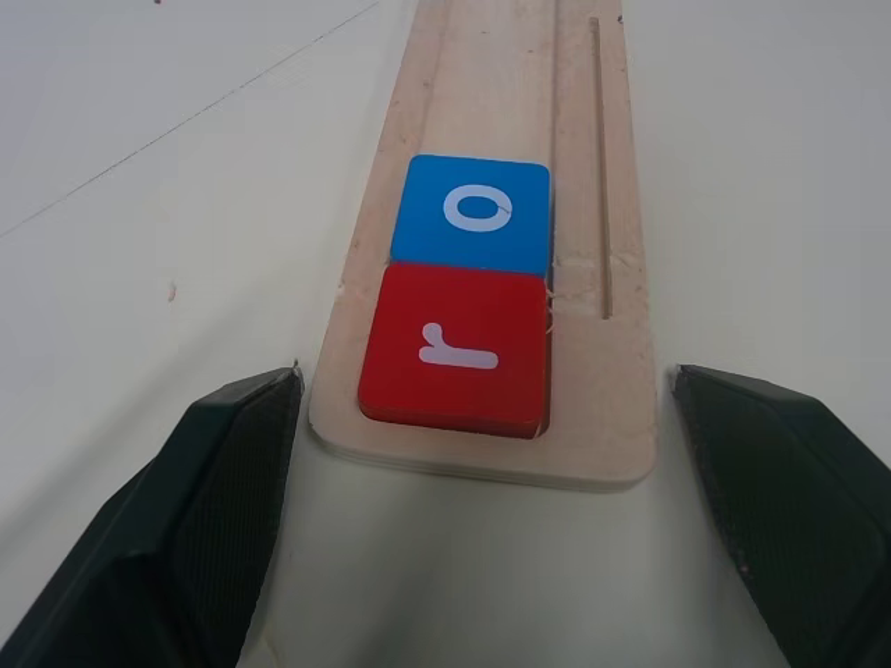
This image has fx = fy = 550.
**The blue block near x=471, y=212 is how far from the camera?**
About 4.3 in

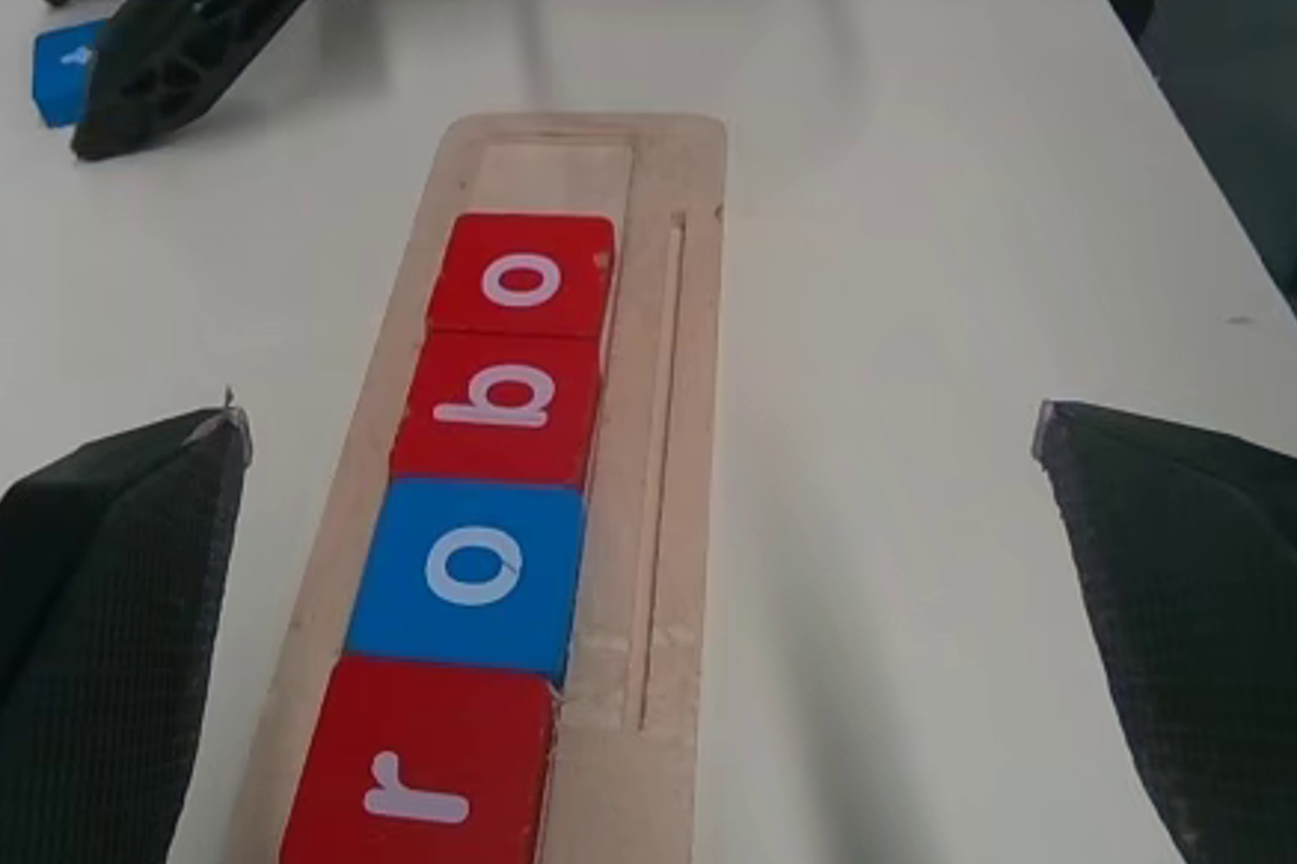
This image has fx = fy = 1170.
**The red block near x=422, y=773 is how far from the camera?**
About 5.9 in

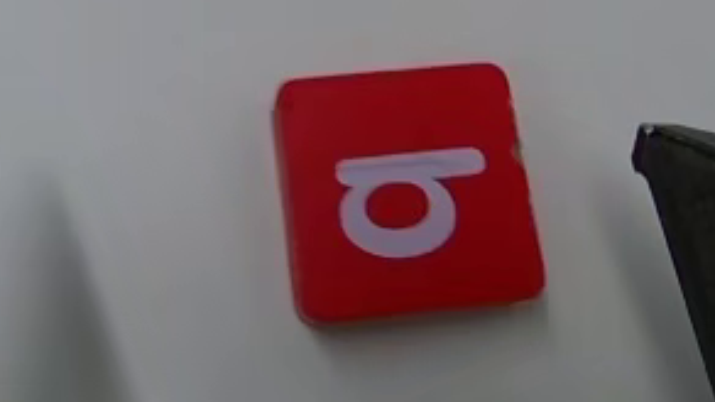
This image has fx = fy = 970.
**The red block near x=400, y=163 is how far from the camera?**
About 4.7 in

